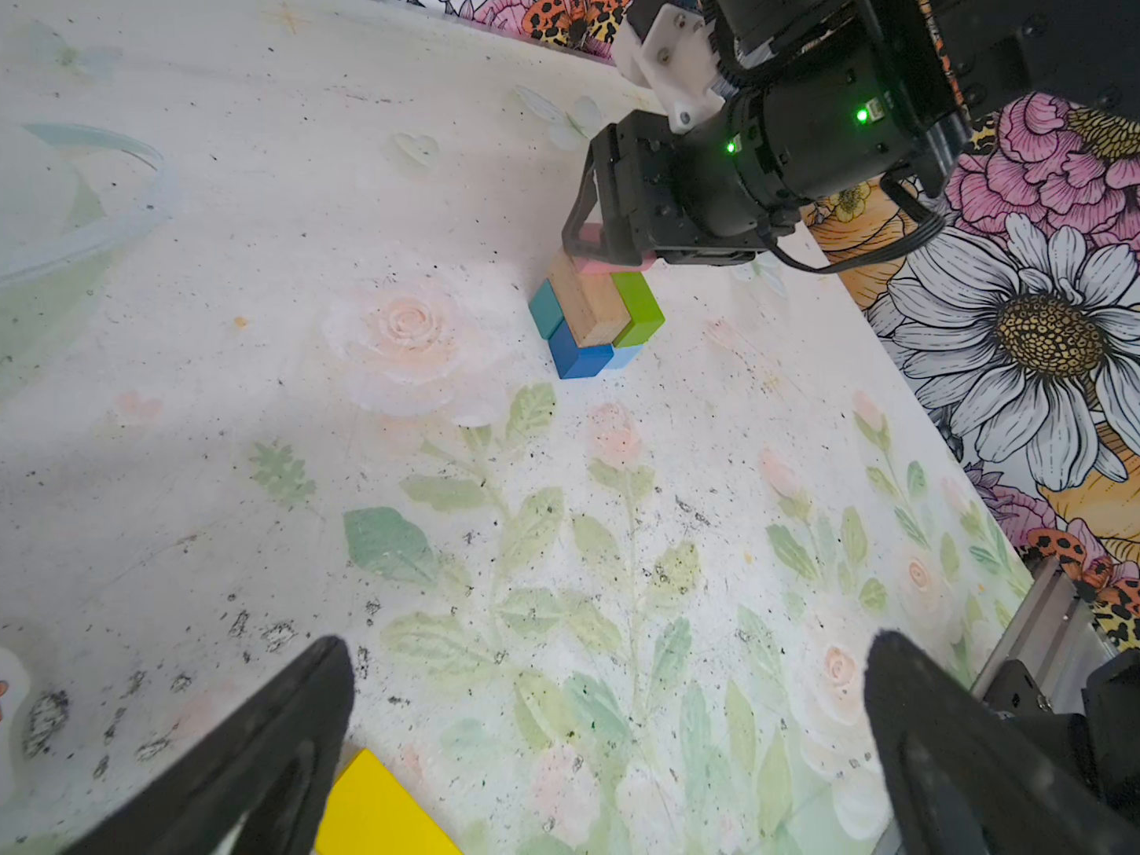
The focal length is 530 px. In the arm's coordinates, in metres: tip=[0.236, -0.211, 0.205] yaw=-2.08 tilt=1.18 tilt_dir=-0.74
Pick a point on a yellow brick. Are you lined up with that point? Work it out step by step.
Yellow brick: at (375, 810)
Going straight down, the gripper lands at: (385, 751)
Error right in the picture ~ -0.001 m
Error up in the picture ~ -0.019 m
Picture right, in the arm's axes = (cos(yaw), sin(yaw)) = (cos(-2.08), sin(-2.08)) = (-0.487, -0.873)
Picture up, in the arm's axes = (-sin(yaw), cos(yaw)) = (0.873, -0.487)
Move = error right * picture right + error up * picture up = -0.001 * (-0.487, -0.873) + (-0.019) * (0.873, -0.487) = (-0.016, 0.010) m
Target = tip + move = (0.236, -0.211) + (-0.016, 0.010) = (0.220, -0.201) m
Length of the move = sqrt((-0.016)**2 + 0.010**2) = 0.019 m
Lined up (within 0.02 m)? 0.019 < 0.02, so yes
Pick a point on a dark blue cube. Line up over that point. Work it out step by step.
Dark blue cube: at (581, 357)
Going straight down, the gripper lands at: (385, 751)
Error right in the picture ~ 0.070 m
Error up in the picture ~ 0.205 m
Picture right, in the arm's axes = (cos(yaw), sin(yaw)) = (cos(-2.08), sin(-2.08)) = (-0.487, -0.873)
Picture up, in the arm's axes = (-sin(yaw), cos(yaw)) = (0.873, -0.487)
Move = error right * picture right + error up * picture up = 0.070 * (-0.487, -0.873) + 0.205 * (0.873, -0.487) = (0.145, -0.161) m
Target = tip + move = (0.236, -0.211) + (0.145, -0.161) = (0.381, -0.372) m
Length of the move = sqrt(0.145**2 + (-0.161)**2) = 0.217 m
Already lined up (within 0.02 m)? 0.217 >= 0.02, so no
